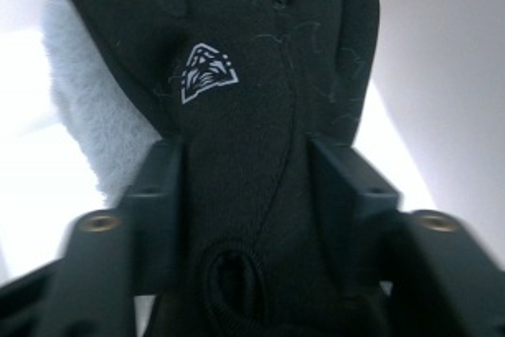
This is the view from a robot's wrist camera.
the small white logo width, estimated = 14 millimeters.
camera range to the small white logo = 105 millimeters.
